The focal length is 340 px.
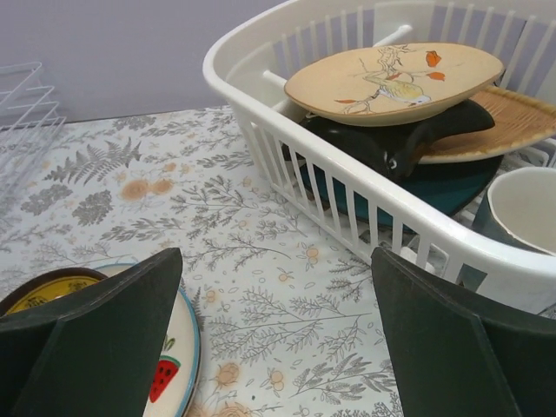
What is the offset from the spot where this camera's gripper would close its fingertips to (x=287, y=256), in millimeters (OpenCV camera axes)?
(11, 29, 224)

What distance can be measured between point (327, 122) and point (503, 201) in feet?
0.550

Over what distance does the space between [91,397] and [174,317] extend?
25.7 centimetres

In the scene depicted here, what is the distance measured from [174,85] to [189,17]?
0.116 m

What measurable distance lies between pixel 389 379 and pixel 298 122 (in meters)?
0.266

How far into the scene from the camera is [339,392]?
11.19 inches

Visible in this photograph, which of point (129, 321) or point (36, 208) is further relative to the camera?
point (36, 208)

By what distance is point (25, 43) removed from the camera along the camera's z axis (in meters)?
0.540

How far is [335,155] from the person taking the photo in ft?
0.748

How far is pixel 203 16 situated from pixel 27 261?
409 millimetres

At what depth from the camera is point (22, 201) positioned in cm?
49.9

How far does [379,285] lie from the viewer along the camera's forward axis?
138 mm

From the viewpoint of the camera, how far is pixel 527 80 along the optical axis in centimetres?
38.6

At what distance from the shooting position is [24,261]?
42.5cm

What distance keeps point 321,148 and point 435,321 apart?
16.4 cm

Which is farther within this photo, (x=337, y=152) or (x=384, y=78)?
(x=384, y=78)

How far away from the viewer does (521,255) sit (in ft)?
0.539

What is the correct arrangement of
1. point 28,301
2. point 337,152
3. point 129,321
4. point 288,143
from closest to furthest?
point 129,321
point 337,152
point 288,143
point 28,301

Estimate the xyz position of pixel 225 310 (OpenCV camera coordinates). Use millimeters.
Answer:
(-54, 99, 345)

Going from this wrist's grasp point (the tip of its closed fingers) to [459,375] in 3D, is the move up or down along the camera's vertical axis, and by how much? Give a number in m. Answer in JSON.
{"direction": "down", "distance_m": 0.018}

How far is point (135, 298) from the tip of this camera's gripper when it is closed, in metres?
0.063

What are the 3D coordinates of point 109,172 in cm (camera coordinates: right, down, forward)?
(-25.2, -6.0, 50.8)

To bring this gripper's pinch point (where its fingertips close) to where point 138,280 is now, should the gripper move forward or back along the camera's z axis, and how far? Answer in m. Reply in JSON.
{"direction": "back", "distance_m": 0.043}

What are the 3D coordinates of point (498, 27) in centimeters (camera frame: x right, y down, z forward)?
(25.0, -21.0, 38.4)

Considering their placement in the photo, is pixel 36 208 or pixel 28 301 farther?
pixel 36 208

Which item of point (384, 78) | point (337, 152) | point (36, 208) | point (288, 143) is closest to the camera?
point (337, 152)

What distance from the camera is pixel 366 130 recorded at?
31.6 cm
